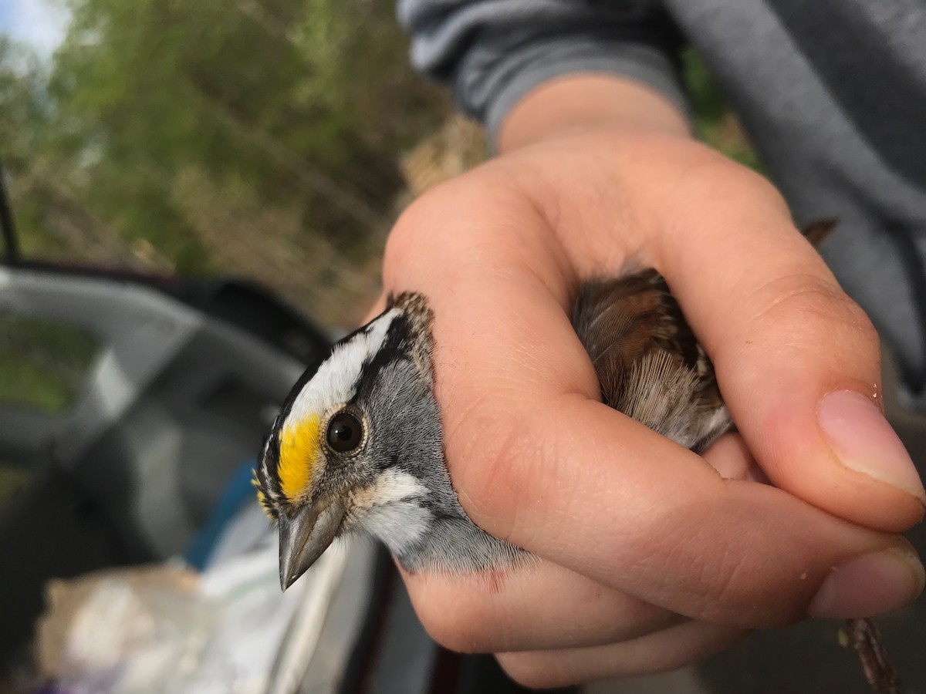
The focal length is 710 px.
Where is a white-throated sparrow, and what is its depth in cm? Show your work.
Position in the image: (399, 443)
Opposite edges: (260, 498), (829, 225)
Apparent span = √((829 - 260)² + (498 - 225)²) = 631 px
True span ≈ 10.5 cm
Distance = focal length × true span / apparent span = 710 × 10.5 / 631 = 11.8 cm
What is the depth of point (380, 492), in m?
0.119
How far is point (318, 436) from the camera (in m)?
0.115
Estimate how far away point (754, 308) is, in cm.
9.2
